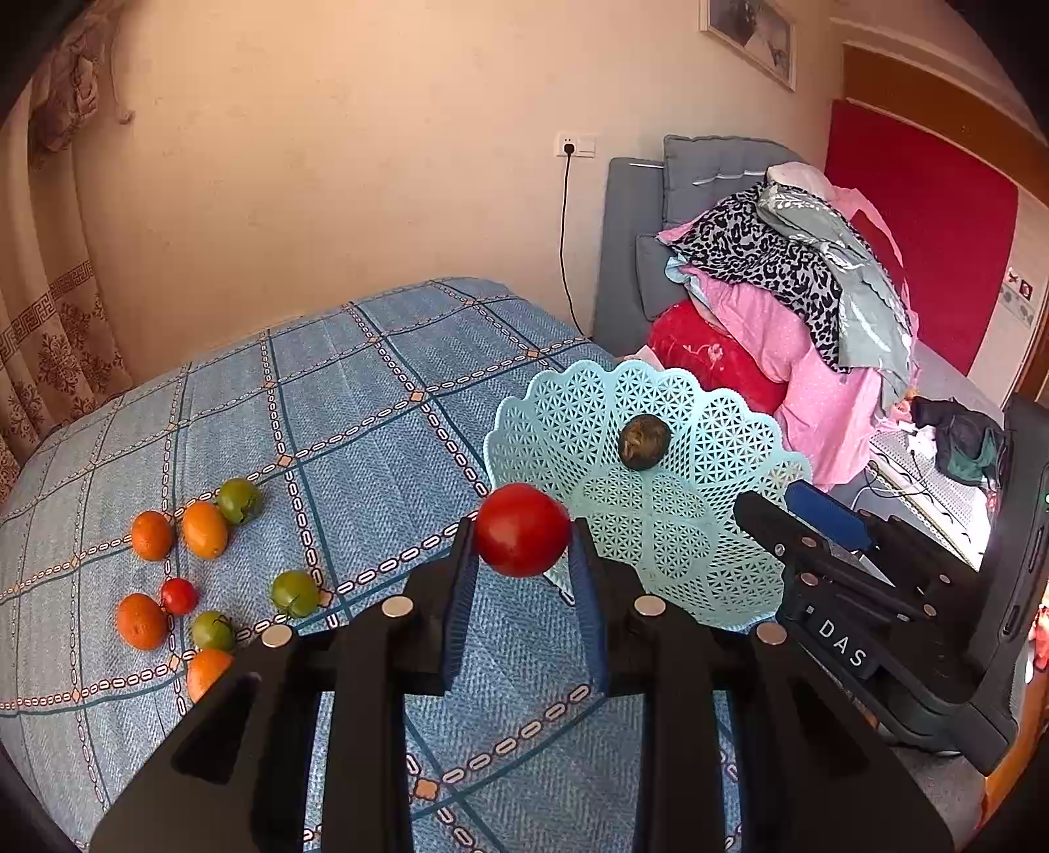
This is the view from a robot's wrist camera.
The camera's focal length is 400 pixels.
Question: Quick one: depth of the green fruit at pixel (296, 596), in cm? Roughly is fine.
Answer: 19 cm

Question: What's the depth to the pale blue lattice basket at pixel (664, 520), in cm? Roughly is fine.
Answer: 25 cm

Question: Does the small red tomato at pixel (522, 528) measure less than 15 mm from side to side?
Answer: no

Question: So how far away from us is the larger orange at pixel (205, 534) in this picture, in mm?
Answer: 204 mm

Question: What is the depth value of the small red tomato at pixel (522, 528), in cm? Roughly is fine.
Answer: 11 cm

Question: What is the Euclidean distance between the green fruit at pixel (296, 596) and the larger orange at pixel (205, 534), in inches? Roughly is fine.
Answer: 4 in

